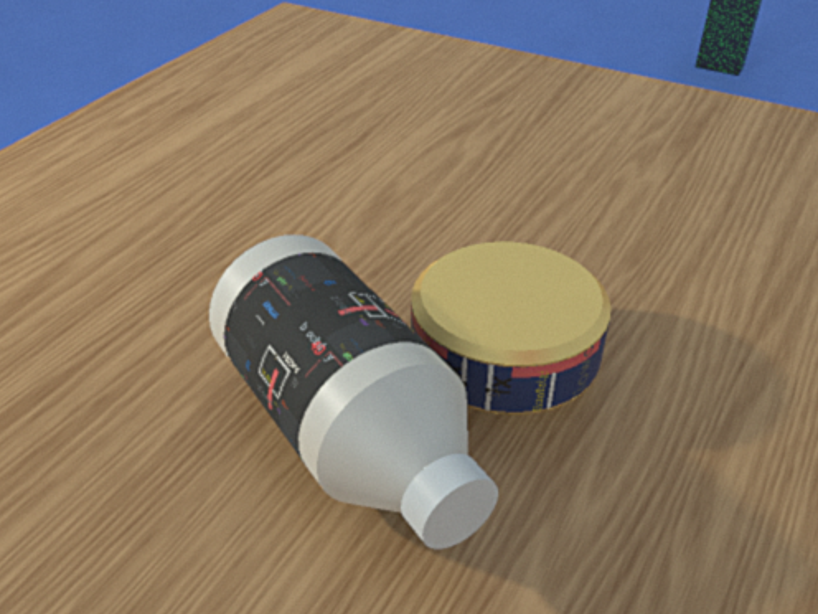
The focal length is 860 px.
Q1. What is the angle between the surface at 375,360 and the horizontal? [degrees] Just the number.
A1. 4

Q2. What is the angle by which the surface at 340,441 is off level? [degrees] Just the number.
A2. 64

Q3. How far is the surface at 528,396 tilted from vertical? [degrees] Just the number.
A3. 0

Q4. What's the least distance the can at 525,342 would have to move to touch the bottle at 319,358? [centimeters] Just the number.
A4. 1.1

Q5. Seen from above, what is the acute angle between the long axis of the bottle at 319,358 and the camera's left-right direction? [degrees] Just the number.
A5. 58

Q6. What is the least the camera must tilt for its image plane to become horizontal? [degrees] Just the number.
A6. 53

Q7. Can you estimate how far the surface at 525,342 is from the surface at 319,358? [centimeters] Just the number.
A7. 8.9

